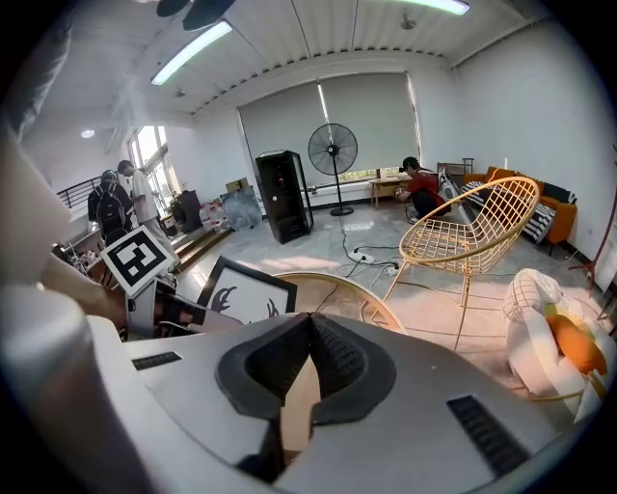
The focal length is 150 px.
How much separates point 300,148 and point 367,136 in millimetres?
1348

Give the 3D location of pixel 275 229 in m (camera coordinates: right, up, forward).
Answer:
(-0.447, 0.159, 1.854)

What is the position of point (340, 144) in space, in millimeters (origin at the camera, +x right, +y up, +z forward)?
(473, 1482, 1963)

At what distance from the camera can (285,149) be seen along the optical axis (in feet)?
8.948

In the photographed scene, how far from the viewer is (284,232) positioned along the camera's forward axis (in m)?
1.895

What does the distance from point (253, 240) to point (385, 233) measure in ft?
6.242

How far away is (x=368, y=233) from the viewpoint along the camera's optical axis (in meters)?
1.619

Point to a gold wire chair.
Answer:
[463,233]

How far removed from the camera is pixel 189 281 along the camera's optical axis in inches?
59.86

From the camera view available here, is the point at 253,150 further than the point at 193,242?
Yes

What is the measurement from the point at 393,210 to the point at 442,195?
2.801ft

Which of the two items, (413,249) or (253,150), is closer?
(413,249)

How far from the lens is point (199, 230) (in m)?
2.940

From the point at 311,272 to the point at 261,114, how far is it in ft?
11.639

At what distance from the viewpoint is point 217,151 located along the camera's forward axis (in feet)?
9.056

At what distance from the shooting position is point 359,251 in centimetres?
134.3

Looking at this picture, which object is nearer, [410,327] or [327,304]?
[410,327]

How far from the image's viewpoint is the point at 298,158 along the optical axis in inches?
70.95
